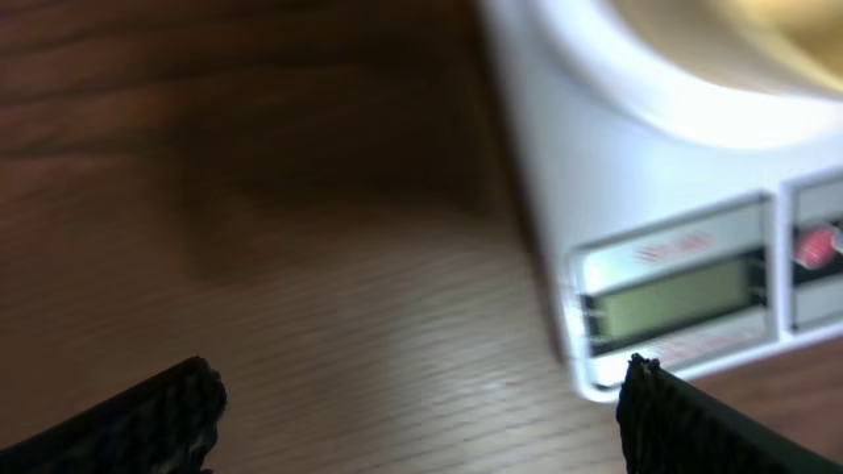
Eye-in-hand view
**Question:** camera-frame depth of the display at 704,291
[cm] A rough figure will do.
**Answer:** 14 cm

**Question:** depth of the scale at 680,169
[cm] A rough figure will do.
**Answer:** 13 cm

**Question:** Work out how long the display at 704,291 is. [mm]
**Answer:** 53 mm

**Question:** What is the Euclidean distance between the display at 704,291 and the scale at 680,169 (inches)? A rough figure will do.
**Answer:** 2 in

